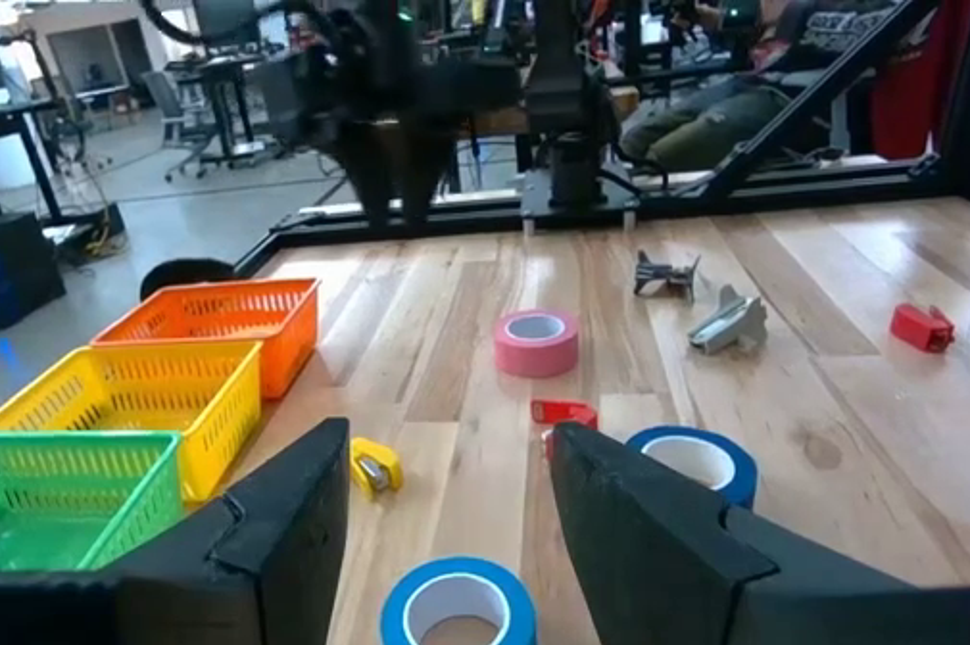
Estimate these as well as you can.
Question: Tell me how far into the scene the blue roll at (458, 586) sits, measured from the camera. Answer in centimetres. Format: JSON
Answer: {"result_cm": 26.3}

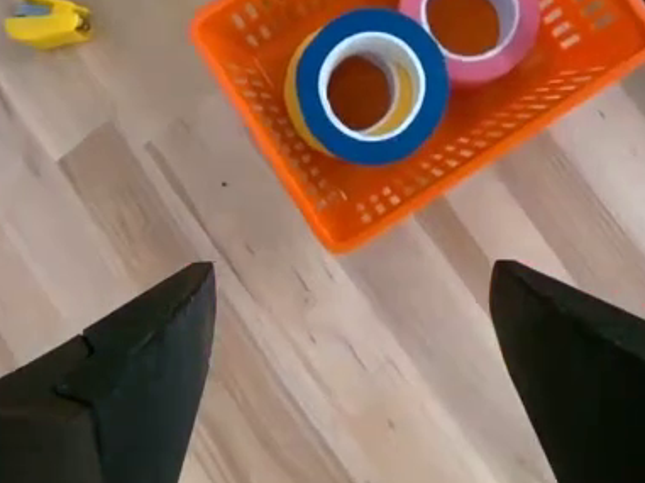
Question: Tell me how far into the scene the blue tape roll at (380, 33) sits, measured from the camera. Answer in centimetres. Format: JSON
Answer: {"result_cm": 21.8}

